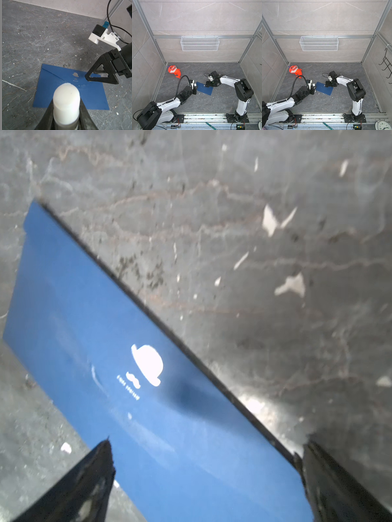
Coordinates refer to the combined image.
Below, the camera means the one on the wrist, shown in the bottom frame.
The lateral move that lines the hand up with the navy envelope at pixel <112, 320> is 5 centimeters to the left.
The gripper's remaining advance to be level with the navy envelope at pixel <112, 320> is 5 centimeters.
